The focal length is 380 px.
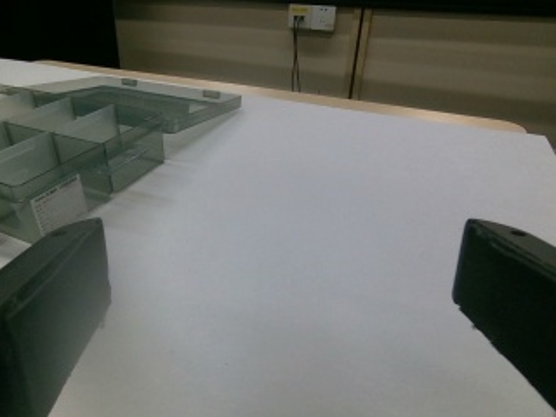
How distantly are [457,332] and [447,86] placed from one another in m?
1.478

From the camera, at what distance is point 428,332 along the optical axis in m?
0.176

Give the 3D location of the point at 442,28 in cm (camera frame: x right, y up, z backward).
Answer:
(57.0, 62.8, -136.0)

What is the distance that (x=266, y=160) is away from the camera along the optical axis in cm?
31.0

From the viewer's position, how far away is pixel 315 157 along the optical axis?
320 millimetres

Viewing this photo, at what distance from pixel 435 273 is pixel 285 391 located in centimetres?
10.7

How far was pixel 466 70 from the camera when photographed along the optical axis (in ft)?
4.620

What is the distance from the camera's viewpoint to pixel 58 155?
249mm

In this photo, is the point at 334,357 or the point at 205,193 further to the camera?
the point at 205,193

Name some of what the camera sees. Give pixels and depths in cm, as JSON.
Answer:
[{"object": "box", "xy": [28, 148], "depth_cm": 23.3}]

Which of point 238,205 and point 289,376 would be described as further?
point 238,205

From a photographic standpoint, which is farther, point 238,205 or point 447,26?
point 447,26

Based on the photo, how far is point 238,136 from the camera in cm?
35.2

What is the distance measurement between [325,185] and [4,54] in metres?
1.091

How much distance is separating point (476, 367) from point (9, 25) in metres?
1.248

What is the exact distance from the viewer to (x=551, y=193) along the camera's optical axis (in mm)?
284

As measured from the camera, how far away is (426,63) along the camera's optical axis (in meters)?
1.430

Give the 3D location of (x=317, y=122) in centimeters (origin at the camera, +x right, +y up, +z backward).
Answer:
(3.9, 8.7, -38.5)
